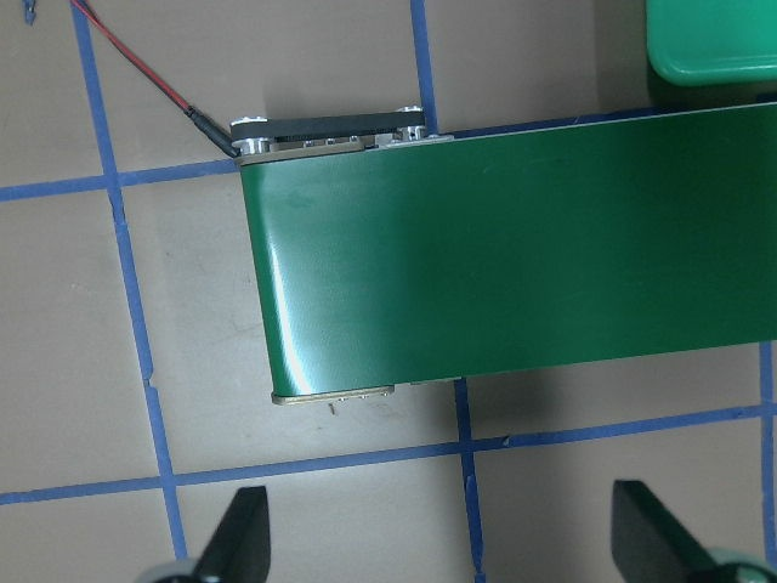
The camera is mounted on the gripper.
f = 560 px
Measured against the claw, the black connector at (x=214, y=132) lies left.
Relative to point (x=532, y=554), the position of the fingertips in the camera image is higher.
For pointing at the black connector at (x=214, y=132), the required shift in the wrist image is up.
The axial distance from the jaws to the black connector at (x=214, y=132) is 26.4 centimetres.
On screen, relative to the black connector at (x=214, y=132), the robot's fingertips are lower.
